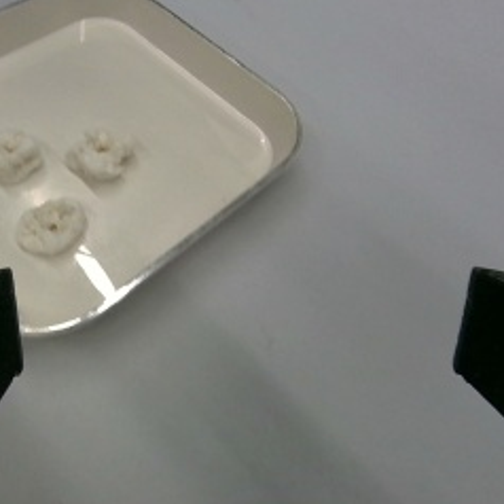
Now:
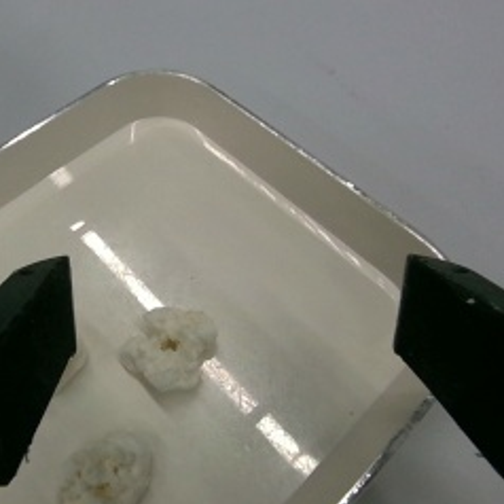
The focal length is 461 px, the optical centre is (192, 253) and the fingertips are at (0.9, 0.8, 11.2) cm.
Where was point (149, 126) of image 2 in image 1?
[95, 23]
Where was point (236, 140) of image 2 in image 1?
[159, 35]
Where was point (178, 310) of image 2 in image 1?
[109, 129]
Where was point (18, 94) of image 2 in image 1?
out of view
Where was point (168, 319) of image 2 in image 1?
[101, 132]
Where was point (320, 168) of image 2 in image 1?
[214, 48]
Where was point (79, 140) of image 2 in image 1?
[38, 26]
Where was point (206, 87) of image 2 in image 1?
out of view
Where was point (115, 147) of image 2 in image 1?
[67, 38]
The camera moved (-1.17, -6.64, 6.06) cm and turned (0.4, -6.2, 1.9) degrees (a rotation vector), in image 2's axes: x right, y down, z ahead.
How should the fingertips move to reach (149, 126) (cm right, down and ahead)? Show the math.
Match in image 1: (95, 23)
Lens distortion: small
With the camera's turn undone = (95, 23) rotated by (-0.4, 6.2, -1.9) degrees = (139, 33)
Parallax in y = 33 - 126 = -93 px
Pixels from centre = 33 - 253 = -220 px
Depth = (focal length * move down - pixels from centre * move ahead) / parallax = (461 * (-6.64) - (-220) * 6.06) / (-93) = (-3061.04 - (-1333.2)) / (-93) = -1727.84 / (-93) = 18.6 cm
Right of the camera = (x - centre x) * depth / focal length = (149 - 192) * 18.6 / 461 = -1.7 cm
Down from the camera = (y - centre y) * depth / focal length = (126 - 253) * 18.6 / 461 = -5.1 cm
Offset = (right, down, depth) - fingertips = (-1.7, -5.1, 18.6) - (0.9, 0.8, 11.2) = (-2.6, -5.9, 7.4) cm
Would closing now pinch that exact spot? no
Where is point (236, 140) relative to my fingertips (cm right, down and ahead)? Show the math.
Match in image 1: (159, 35)
Lens distortion: small
With the camera's turn undone = (159, 35) rotated by (-0.4, 6.2, -1.9) degrees = (202, 40)
Parallax in y = 40 - 140 = -100 px
Pixels from centre = 40 - 253 = -213 px
Depth = (focal length * move down - pixels from centre * move ahead) / parallax = (461 * (-6.64) - (-213) * 6.06) / (-100) = (-3061.04 - (-1290.78)) / (-100) = -1770.26 / (-100) = 17.7 cm
Right of the camera = (x - centre x) * depth / focal length = (236 - 192) * 17.7 / 461 = 1.7 cm
Down from the camera = (y - centre y) * depth / focal length = (140 - 253) * 17.7 / 461 = -4.3 cm
Offset = (right, down, depth) - fingertips = (1.7, -4.3, 17.7) - (0.9, 0.8, 11.2) = (0.8, -5.1, 6.5) cm
Would closing now pinch that exact spot? no
